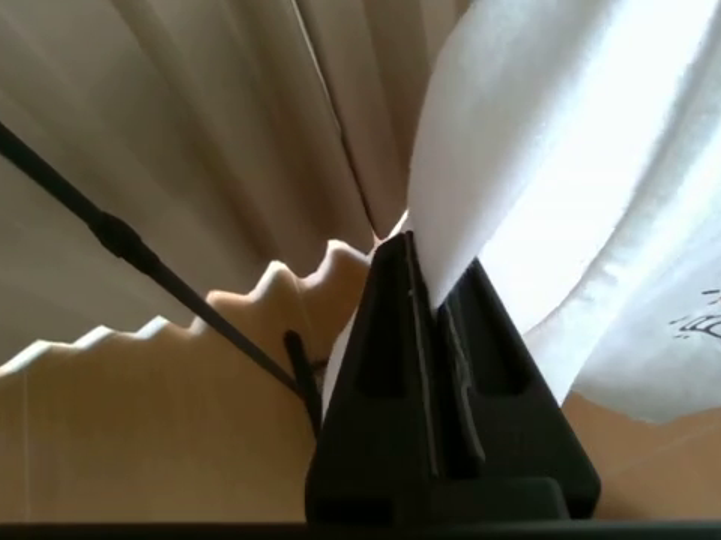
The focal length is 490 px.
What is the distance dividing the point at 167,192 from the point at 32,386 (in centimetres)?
87.3

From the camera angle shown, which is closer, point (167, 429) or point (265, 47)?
point (265, 47)

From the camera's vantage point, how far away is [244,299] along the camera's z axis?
4.804 feet

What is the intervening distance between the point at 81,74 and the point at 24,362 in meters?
1.090

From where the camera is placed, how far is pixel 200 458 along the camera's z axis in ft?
4.188

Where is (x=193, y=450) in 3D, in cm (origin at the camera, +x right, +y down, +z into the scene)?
(-43.4, 47.3, 129.0)

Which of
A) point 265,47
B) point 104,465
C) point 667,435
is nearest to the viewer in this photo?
point 265,47

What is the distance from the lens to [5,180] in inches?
35.94

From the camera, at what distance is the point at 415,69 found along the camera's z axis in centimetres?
100.7

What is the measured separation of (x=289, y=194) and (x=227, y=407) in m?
0.599

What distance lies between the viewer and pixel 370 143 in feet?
3.750

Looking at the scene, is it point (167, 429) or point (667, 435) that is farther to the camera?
point (167, 429)

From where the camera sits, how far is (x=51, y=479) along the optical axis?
4.395 ft

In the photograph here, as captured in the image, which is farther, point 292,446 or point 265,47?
point 292,446

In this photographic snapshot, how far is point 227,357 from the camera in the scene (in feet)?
4.586

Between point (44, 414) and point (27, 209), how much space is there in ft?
2.464

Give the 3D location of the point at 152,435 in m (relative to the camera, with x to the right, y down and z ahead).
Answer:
(-0.557, 0.448, 1.335)

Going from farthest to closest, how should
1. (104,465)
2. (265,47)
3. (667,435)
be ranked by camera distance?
(104,465) → (667,435) → (265,47)

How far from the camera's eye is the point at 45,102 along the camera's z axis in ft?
2.724

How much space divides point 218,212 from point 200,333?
1.473ft

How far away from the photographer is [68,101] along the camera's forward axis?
839mm

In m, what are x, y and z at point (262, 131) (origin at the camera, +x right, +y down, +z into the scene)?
(-0.200, -0.286, 1.016)

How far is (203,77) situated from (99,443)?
1042 millimetres
